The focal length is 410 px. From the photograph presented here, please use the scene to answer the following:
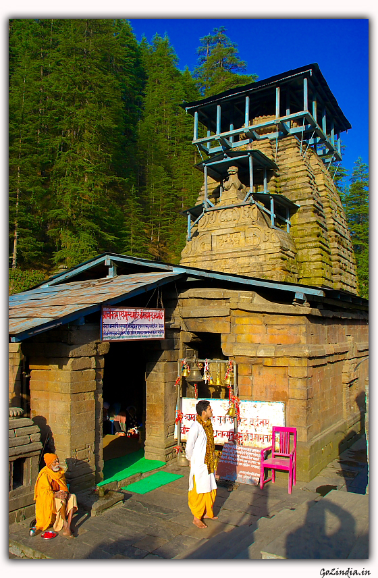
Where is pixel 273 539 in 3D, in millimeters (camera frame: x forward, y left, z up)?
(4586, -950, -2833)

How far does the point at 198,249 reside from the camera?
65.3 ft

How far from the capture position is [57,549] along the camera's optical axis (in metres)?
5.66

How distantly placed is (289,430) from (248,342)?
2.10 m

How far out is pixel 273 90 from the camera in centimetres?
2097

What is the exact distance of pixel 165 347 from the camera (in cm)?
958

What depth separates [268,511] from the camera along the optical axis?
7.04 m

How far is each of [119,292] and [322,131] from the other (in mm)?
19446

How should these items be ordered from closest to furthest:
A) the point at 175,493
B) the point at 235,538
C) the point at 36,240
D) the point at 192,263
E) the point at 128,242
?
1. the point at 235,538
2. the point at 175,493
3. the point at 192,263
4. the point at 36,240
5. the point at 128,242

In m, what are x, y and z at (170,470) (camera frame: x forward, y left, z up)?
(9.12, 0.42, -4.07)

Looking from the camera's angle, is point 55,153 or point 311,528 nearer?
point 311,528

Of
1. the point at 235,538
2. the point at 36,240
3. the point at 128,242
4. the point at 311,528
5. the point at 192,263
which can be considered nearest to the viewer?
the point at 311,528

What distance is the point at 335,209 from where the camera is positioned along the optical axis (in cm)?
2152

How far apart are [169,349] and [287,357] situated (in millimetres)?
2739

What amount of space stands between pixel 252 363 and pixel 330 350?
2.36 meters

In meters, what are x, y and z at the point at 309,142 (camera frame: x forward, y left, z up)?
(21.05, -6.25, 7.58)

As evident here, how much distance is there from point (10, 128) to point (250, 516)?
23.8 meters

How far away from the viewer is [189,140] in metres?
39.2

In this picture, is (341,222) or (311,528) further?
(341,222)

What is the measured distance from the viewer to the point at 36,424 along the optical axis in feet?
25.0

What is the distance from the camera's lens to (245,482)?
8289 mm

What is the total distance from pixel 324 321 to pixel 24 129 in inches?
863

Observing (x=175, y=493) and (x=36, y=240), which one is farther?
(x=36, y=240)
